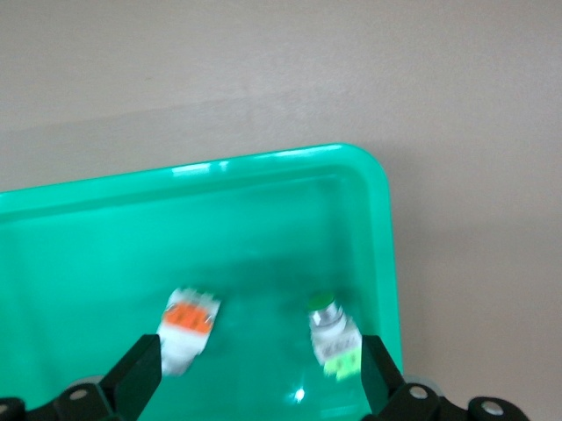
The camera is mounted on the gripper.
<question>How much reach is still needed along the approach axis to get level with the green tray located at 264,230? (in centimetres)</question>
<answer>10.9</answer>
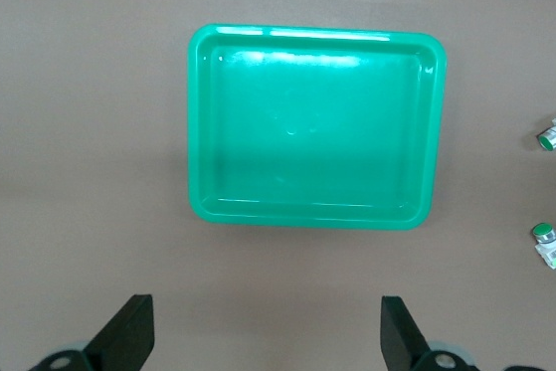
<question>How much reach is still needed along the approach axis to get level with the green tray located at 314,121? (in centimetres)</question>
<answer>38.1</answer>
